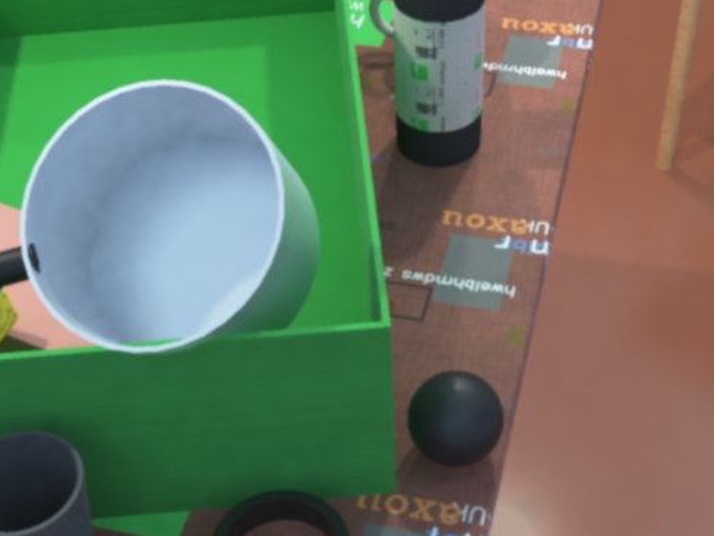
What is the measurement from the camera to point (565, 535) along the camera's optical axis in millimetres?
1712

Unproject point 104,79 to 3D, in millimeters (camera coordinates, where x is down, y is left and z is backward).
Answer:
(-182, 245, -1229)

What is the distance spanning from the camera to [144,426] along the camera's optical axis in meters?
0.803

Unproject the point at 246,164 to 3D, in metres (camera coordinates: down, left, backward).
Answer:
(-0.070, 0.075, -0.858)

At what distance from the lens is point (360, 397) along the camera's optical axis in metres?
0.799

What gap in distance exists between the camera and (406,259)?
1037 millimetres

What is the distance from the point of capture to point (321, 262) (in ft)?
3.396

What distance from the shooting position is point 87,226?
2.826 ft

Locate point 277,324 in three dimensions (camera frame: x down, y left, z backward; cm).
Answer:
(3.6, 5.1, -80.9)

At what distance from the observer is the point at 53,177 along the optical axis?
31.79 inches

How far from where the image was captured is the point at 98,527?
0.863m

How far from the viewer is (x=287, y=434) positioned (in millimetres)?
819
